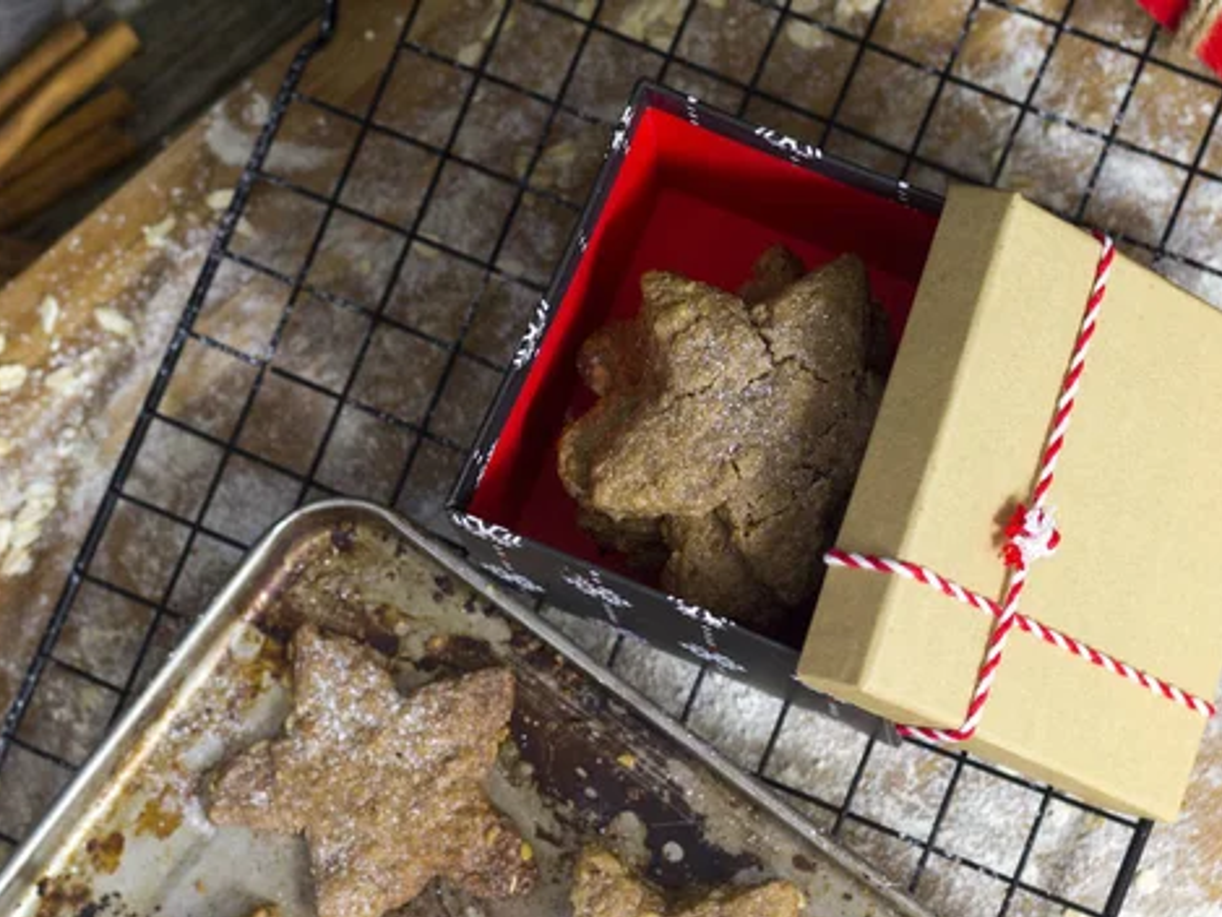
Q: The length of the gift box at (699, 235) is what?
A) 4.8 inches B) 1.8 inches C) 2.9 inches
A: A)
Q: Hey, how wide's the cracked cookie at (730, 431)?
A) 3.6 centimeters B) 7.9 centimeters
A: B)
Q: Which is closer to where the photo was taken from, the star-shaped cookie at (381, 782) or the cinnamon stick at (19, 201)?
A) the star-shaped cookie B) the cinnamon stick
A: A)
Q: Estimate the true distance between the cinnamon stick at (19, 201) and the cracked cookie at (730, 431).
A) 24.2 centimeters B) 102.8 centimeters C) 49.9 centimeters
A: A)
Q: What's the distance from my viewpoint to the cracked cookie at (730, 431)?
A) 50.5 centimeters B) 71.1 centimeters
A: A)
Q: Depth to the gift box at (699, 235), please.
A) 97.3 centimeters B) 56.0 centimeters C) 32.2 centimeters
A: B)
